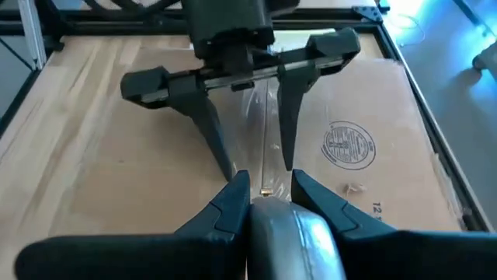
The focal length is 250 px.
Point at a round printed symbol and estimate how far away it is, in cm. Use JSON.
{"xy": [347, 148], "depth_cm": 42.4}
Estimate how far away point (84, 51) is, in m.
0.547
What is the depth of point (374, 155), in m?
0.418
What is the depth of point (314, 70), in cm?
21.2
